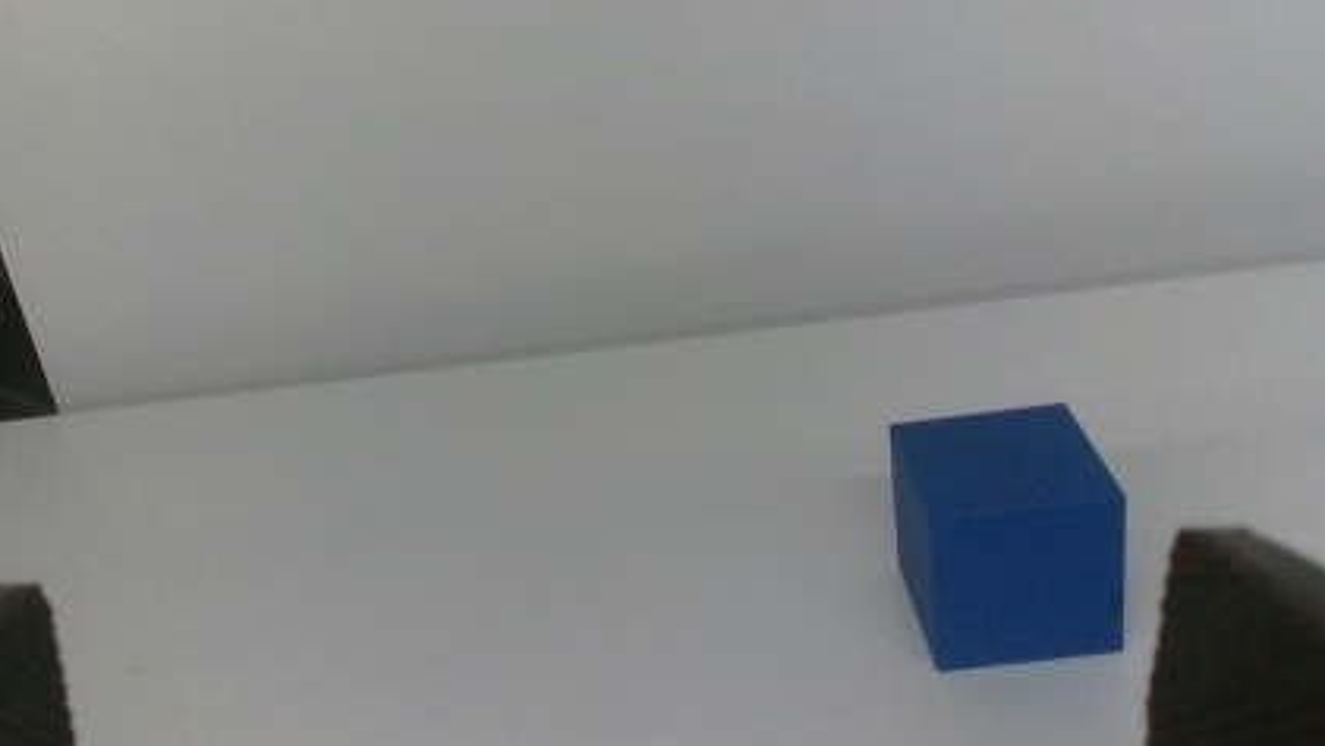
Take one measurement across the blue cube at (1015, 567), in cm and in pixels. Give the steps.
Physical size ≈ 6.7 cm
Endpoints: (999, 414), (1026, 658)
Size in pixels = √((1026 - 999)² + (658 - 414)²) = 245 px
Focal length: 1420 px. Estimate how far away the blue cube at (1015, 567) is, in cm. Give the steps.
Depth = focal length × physical size / size in pixels = 1420 × 6.7 / 245 = 38.8 cm
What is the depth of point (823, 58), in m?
0.591
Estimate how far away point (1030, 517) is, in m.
0.367
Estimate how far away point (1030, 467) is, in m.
0.382
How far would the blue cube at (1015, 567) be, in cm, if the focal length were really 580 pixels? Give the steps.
Depth = focal length × physical size / size in pixels = 580 × 6.7 / 245 = 15.9 cm
